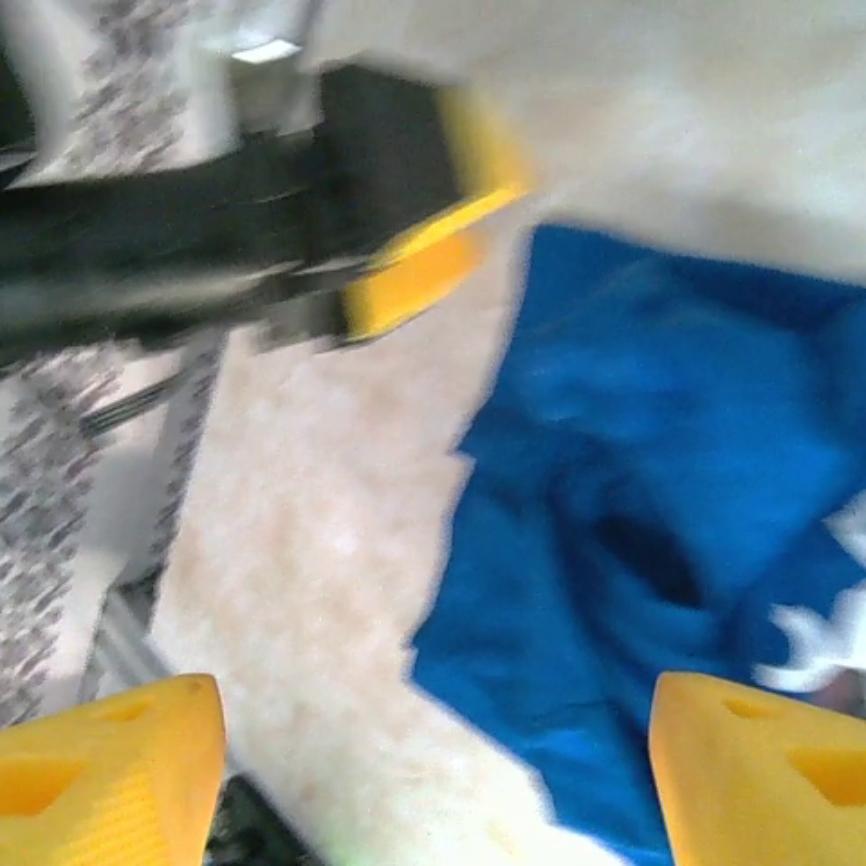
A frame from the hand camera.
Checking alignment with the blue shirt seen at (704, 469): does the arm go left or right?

right

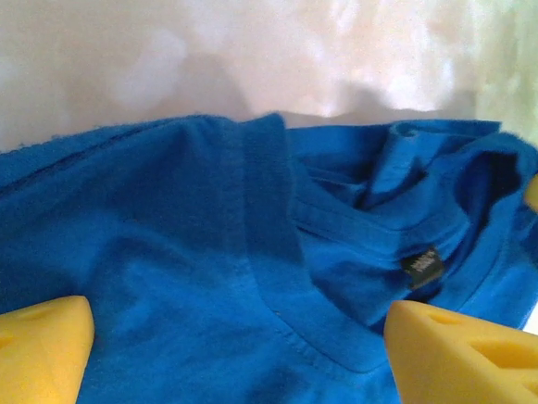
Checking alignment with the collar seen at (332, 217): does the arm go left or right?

right

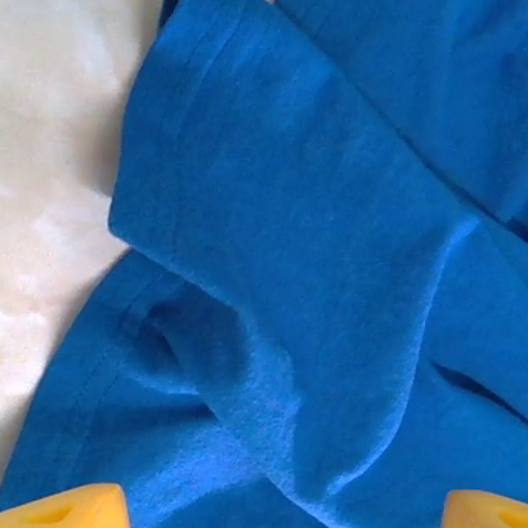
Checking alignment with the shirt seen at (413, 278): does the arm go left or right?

right

